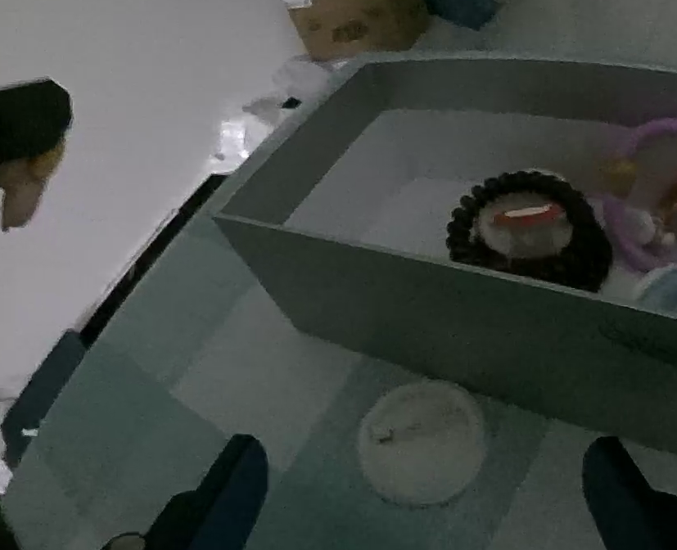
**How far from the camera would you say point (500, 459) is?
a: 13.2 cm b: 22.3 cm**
a

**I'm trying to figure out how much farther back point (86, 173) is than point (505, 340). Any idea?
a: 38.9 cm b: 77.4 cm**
b

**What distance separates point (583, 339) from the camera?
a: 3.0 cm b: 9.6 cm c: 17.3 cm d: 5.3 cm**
b

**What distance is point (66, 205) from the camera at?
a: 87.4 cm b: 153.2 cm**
a

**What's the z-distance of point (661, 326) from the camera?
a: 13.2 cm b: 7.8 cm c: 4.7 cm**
b

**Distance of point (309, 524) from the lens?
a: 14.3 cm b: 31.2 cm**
a

